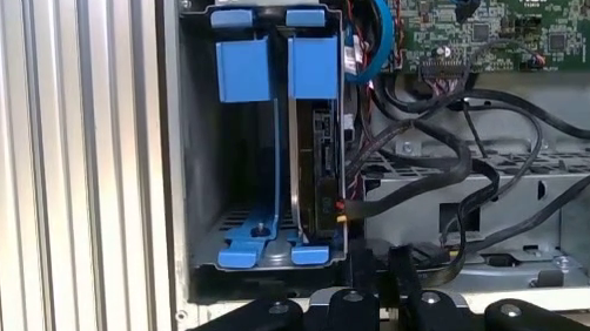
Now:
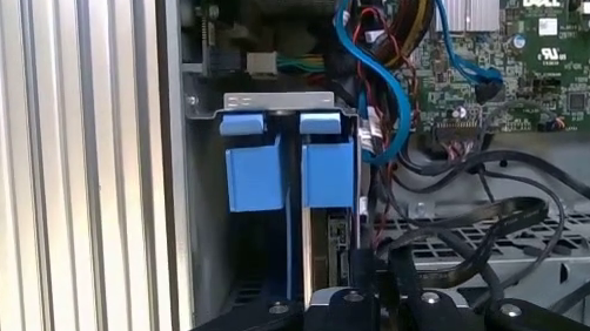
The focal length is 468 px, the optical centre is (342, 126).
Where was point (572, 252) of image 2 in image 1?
[550, 172]
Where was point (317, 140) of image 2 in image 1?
[303, 34]
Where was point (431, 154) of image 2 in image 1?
[418, 95]
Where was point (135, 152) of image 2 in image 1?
[131, 91]
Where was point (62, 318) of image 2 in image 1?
[59, 254]
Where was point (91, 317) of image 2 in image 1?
[87, 253]
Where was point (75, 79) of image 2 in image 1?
[73, 20]
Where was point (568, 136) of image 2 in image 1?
[549, 78]
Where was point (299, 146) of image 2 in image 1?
[286, 44]
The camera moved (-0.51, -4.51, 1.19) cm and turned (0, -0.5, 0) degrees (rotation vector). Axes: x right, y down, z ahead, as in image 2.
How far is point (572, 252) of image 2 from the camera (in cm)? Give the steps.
Same point in image 1: (550, 172)
Lens distortion: small
Without the rotation = (550, 172) rotated by (0, 0.5, 0) degrees = (555, 172)
Parallax in y = 172 - 252 = -80 px
Pixels from centre = 172 - 126 = 46 px
Depth = (focal length × move down - pixels from centre × move ahead) / parallax = (468 × (-4.51) - 46 × 1.19) / (-80) = (-2110.68 - 54.74) / (-80) = -2165.42 / (-80) = 27.1 cm
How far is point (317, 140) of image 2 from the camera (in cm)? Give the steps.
Same point in image 1: (303, 34)
Lens distortion: small
Without the rotation = (303, 34) rotated by (0, 0.5, 0) degrees = (307, 34)
Parallax in y = 34 - 140 = -106 px
Pixels from centre = 34 - 126 = -92 px
Depth = (focal length × move down - pixels from centre × move ahead) / parallax = (468 × (-4.51) - (-92) × 1.19) / (-106) = (-2110.68 - (-109.48)) / (-106) = -2001.2 / (-106) = 18.9 cm
